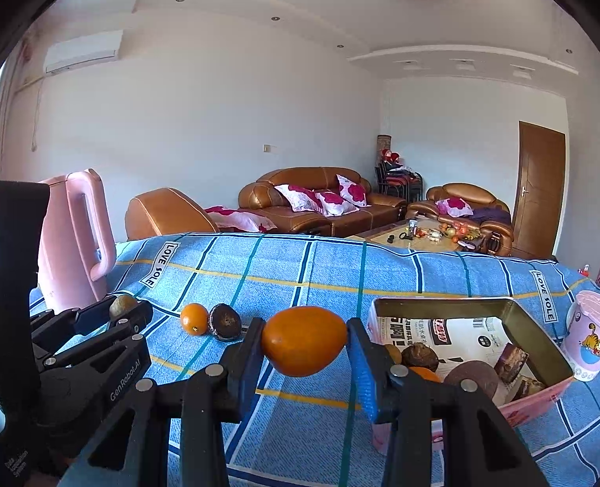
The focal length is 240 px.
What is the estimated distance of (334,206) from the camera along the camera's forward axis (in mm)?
2435

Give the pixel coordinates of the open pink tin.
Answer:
(533, 399)

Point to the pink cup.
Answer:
(588, 337)

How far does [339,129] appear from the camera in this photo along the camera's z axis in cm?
330.7

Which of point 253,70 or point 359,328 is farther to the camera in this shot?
point 253,70

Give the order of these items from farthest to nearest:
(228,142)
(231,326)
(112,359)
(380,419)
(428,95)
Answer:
1. (428,95)
2. (228,142)
3. (231,326)
4. (112,359)
5. (380,419)

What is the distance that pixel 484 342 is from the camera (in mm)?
204

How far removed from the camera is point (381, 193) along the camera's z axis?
12.408ft

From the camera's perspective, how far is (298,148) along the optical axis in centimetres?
290.0

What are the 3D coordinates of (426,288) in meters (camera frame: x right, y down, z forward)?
(0.161, 0.055, 0.274)

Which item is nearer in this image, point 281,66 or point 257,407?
point 257,407

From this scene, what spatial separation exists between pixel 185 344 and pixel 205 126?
2.375 meters

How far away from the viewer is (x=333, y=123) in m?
3.209

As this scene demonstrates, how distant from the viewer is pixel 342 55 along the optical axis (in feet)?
9.748

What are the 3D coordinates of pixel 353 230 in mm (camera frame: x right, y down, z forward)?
(540, -134, 2389)

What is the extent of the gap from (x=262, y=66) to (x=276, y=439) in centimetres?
310.2

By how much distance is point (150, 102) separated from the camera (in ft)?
5.287

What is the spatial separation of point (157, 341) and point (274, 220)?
1786mm

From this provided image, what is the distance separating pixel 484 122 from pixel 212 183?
410.8 cm
